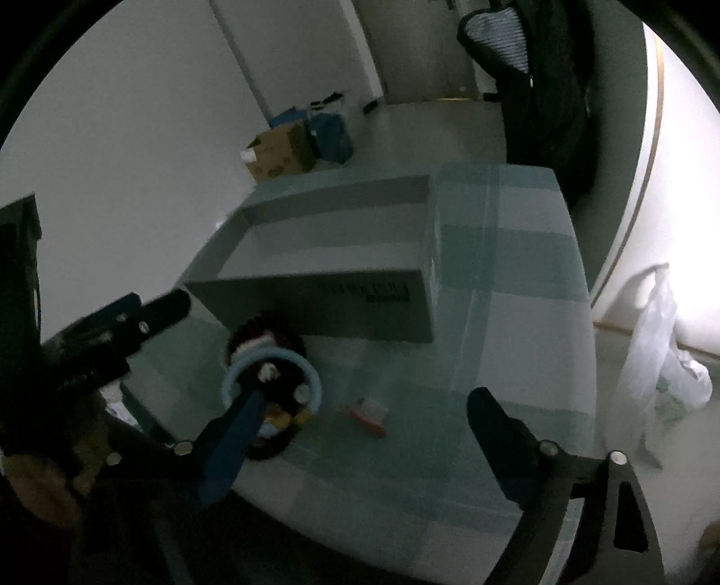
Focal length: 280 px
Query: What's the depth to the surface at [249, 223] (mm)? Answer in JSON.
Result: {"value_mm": 242}
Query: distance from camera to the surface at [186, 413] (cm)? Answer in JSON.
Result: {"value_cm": 18.1}
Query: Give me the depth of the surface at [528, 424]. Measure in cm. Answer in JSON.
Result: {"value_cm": 11.9}
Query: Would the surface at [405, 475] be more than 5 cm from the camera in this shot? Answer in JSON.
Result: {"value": true}
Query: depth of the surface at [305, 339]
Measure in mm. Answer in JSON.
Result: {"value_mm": 192}
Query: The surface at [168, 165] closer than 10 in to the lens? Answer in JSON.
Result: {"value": false}
